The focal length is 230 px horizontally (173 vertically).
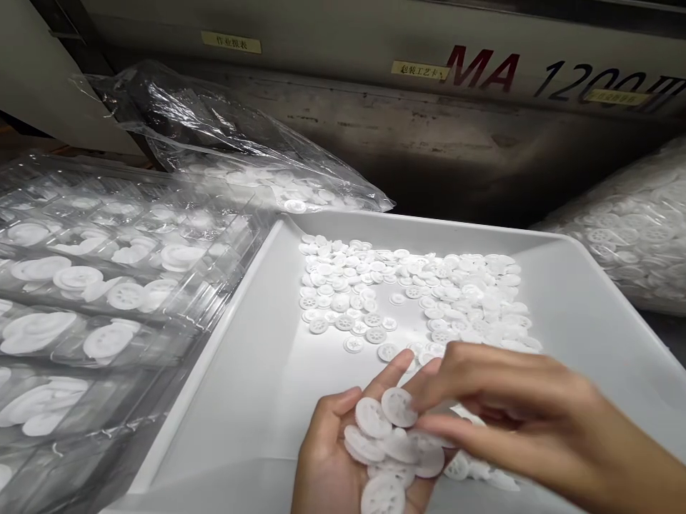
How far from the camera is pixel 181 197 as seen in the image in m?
0.294

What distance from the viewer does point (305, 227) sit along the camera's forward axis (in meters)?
0.402

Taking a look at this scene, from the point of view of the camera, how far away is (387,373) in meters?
0.177

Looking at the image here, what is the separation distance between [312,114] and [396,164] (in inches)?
7.32

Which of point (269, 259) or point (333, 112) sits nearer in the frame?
point (269, 259)

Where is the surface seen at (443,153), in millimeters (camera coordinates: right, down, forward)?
(178, -244, 403)

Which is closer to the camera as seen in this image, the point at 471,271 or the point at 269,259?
the point at 269,259

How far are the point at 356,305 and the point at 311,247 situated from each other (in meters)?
0.146

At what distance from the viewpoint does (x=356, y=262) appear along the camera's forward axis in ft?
1.295

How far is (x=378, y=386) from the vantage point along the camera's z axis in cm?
17.1

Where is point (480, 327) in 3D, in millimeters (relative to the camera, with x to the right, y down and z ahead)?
(200, 137, 333)

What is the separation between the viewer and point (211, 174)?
327 mm

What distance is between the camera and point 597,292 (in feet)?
1.007

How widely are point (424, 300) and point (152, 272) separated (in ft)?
1.145

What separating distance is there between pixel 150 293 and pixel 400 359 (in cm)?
22.0

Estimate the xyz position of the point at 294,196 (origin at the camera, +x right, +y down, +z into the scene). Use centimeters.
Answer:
(-7.3, -12.0, 34.4)

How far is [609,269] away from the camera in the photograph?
34.3 cm

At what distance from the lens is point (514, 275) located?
39.0 centimetres

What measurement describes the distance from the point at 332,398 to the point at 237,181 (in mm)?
352

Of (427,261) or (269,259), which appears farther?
(427,261)

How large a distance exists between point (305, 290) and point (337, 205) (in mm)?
183
